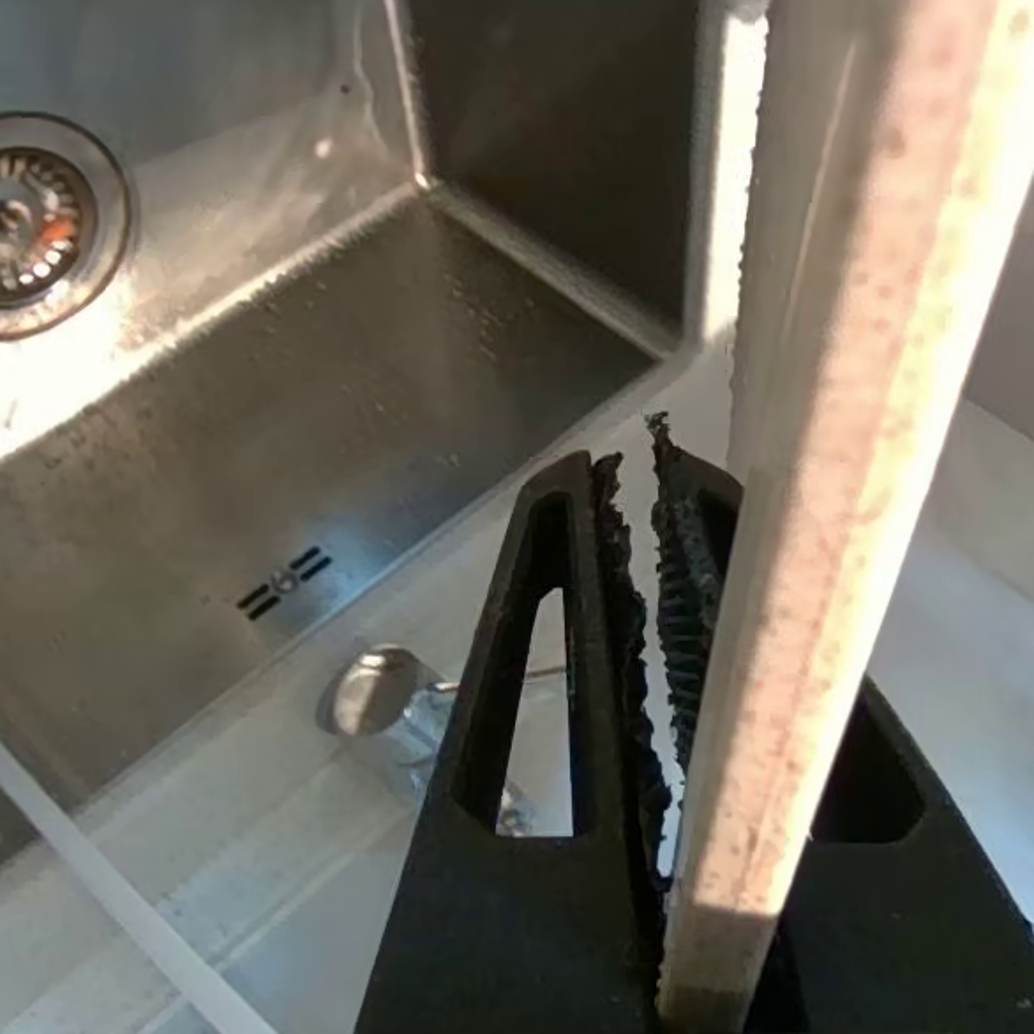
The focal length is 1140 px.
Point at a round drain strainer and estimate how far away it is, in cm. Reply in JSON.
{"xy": [7, 216], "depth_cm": 53.2}
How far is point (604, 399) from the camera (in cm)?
62.8
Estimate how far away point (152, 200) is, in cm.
59.2
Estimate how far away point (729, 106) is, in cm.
51.5
